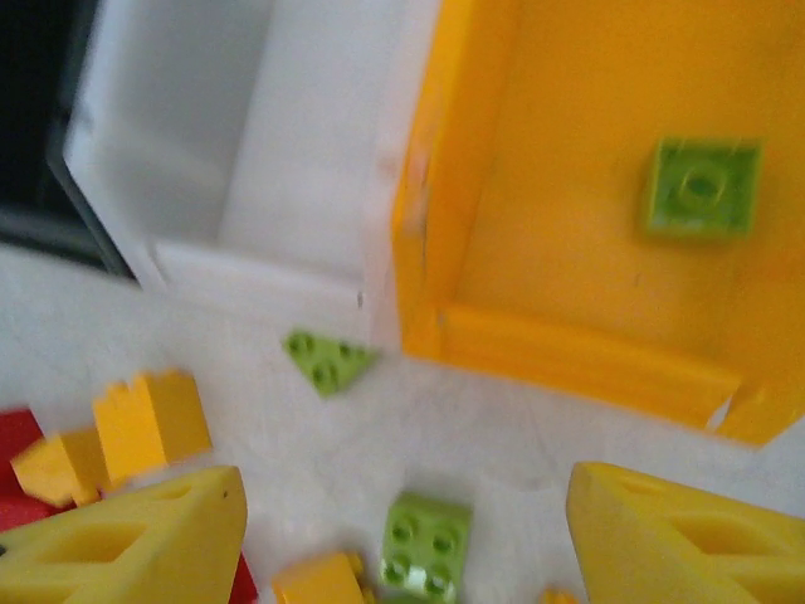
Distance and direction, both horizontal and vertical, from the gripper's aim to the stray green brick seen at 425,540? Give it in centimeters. Right: 0.9 centimetres and down: 9.4 centimetres
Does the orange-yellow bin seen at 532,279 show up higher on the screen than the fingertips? Yes
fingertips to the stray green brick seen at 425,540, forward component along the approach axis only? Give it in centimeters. 6.3 centimetres
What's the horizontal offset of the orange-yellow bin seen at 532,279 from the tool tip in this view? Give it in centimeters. Right: 5.3 centimetres
